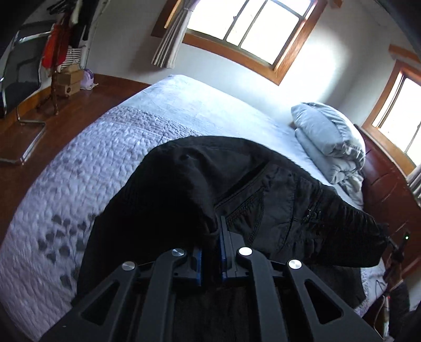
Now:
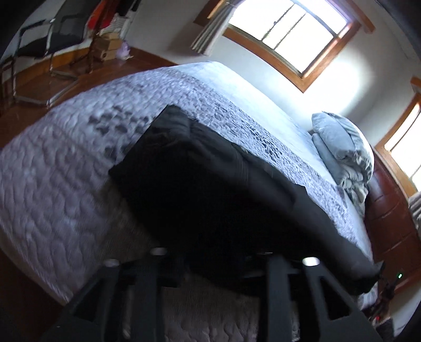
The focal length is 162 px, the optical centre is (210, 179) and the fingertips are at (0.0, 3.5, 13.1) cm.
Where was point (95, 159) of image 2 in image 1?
[57, 288]
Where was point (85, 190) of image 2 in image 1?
[63, 314]
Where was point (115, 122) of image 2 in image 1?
[58, 242]
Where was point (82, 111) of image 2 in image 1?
[31, 232]
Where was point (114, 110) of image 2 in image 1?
[54, 224]
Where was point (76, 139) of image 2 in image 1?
[38, 270]
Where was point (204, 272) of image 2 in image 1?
out of view
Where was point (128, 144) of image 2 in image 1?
[75, 267]
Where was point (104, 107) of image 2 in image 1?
[46, 221]
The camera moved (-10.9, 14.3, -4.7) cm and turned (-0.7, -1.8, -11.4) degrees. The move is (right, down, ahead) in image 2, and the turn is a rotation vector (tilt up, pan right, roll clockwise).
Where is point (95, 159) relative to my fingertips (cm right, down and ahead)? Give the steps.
In image 1: (57, 288)
Lens distortion: too large to triangulate
Depth by eye ≈ 17.0 cm
Right of the camera ≈ -14.7 cm
Down from the camera ≈ -2.6 cm
From the fingertips = (right, down, depth) − fingertips = (-14.7, -2.6, 17.0) − (0.0, 3.5, 13.1) = (-14.7, -6.1, 3.9) cm
Would the fingertips close on that exact spot? no
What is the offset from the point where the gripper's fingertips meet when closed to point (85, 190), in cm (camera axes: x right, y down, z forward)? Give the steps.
In image 1: (63, 314)
Lens distortion: too large to triangulate
Depth by eye ≈ 14.5 cm
Right of the camera ≈ -14.4 cm
Down from the camera ≈ 1.3 cm
From the fingertips = (right, down, depth) − fingertips = (-14.4, 1.3, 14.5) − (0.0, 3.5, 13.1) = (-14.4, -2.2, 1.4) cm
Would the fingertips close on that exact spot? no
